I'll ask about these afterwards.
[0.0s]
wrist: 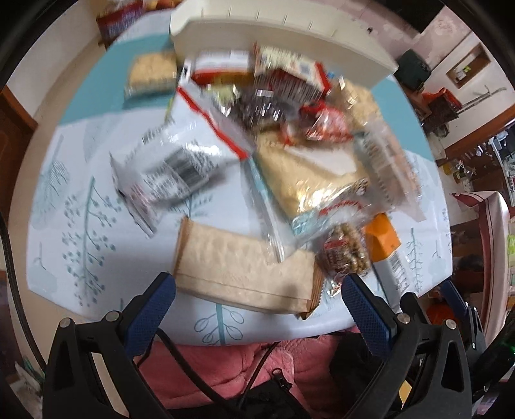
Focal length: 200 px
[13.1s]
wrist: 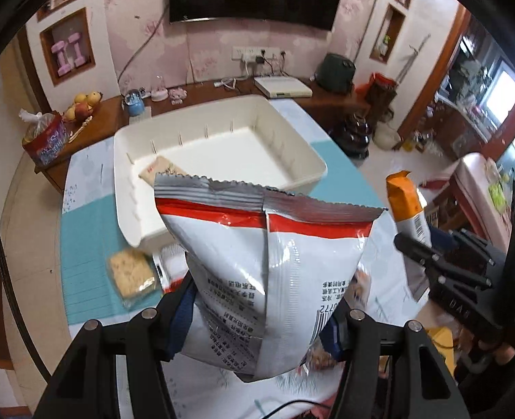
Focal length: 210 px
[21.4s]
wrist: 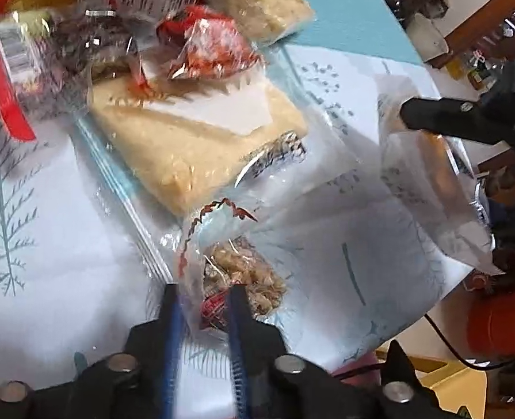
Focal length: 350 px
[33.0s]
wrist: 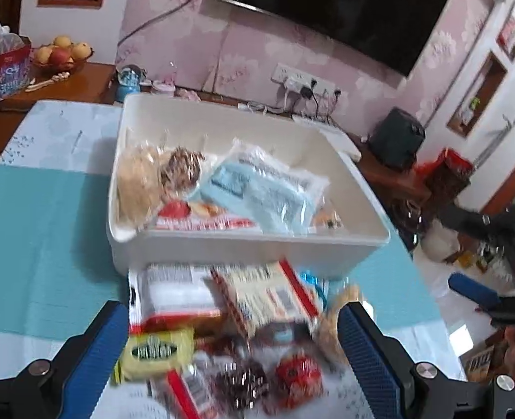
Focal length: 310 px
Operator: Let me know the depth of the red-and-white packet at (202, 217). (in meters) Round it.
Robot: Around 0.28 m
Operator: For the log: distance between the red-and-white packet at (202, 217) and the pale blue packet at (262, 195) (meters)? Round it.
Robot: Around 0.11 m
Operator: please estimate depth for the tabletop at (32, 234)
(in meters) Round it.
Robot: Around 0.27 m
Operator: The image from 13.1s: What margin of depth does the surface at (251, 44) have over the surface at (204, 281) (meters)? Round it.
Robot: Around 1.00 m
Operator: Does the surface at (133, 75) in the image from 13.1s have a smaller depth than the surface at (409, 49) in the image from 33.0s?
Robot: Yes
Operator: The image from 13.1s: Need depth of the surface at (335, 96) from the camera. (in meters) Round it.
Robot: Around 1.34 m
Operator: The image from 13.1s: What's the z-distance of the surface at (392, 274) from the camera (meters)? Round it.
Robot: Around 0.35 m
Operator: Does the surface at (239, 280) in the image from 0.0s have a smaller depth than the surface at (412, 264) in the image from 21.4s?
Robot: Yes
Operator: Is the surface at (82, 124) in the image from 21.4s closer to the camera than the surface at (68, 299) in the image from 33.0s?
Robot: Yes
